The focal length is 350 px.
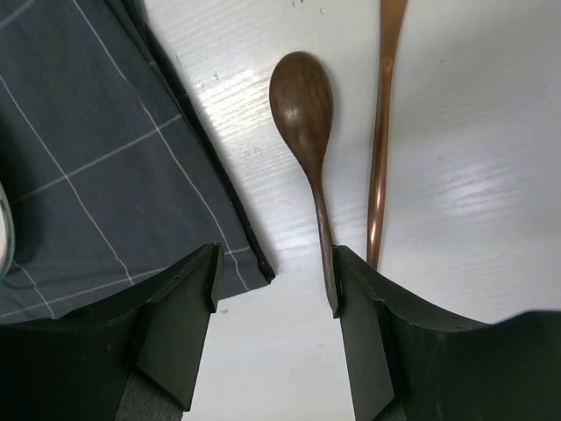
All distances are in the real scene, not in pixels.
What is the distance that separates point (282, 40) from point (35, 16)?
139 millimetres

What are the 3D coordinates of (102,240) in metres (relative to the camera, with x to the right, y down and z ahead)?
(-0.137, 0.024, 0.251)

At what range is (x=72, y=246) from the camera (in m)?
0.26

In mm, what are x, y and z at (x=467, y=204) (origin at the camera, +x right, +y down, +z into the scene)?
(99, -2, 188)

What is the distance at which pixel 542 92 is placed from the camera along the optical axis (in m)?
0.16

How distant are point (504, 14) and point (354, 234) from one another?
13.0cm

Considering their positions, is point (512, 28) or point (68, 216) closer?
point (512, 28)

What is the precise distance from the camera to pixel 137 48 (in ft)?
0.58

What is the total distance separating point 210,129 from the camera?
0.653ft

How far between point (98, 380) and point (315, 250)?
0.552 ft

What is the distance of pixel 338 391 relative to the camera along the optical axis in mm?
274

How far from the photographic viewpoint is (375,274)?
10.7cm

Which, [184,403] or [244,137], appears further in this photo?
[244,137]

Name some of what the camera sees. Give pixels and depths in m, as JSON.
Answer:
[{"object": "dark wooden spoon", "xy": [302, 96], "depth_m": 0.173}, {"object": "copper knife", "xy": [379, 132], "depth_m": 0.178}]

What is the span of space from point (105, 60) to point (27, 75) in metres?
0.06

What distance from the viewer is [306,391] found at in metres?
0.28

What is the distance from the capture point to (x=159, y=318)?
8.5 cm

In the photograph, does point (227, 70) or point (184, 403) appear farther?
point (227, 70)
